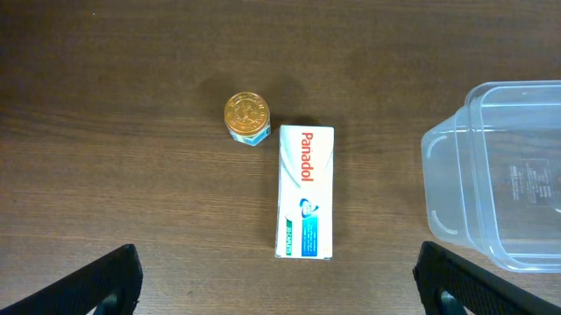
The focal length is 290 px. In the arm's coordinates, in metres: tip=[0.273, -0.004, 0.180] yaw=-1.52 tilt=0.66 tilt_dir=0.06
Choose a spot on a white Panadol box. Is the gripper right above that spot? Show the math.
White Panadol box: pixel (304, 219)
Going straight down, the gripper lands at: (280, 232)
Error right in the picture ≈ 0.021 m
Error up in the picture ≈ 0.012 m
Picture right, in the arm's axes = (cos(yaw), sin(yaw)) = (cos(-1.52), sin(-1.52)) = (0.051, -0.999)
Picture up, in the arm's axes = (-sin(yaw), cos(yaw)) = (0.999, 0.051)
Move = error right · picture right + error up · picture up = 0.021 · (0.051, -0.999) + 0.012 · (0.999, 0.051) = (0.013, -0.020) m
New position = tip + move = (0.273, -0.004) + (0.013, -0.020) = (0.286, -0.024) m
Length of the move = √(0.013² + (-0.020)²) = 0.024 m
Lined up (within 0.02 m)? 0.024 ≥ 0.02, so no
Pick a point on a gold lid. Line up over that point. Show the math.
Gold lid: pixel (246, 109)
Going straight down, the gripper lands at: (280, 232)
Error right in the picture ≈ -0.031 m
Error up in the picture ≈ 0.106 m
Picture right, in the arm's axes = (cos(yaw), sin(yaw)) = (cos(-1.52), sin(-1.52)) = (0.051, -0.999)
Picture up, in the arm's axes = (-sin(yaw), cos(yaw)) = (0.999, 0.051)
Move = error right · picture right + error up · picture up = -0.031 · (0.051, -0.999) + 0.106 · (0.999, 0.051) = (0.104, 0.036) m
New position = tip + move = (0.273, -0.004) + (0.104, 0.036) = (0.377, 0.032) m
Length of the move = √(0.104² + 0.036²) = 0.110 m
Already lined up (within 0.02 m)? 0.110 ≥ 0.02, so no
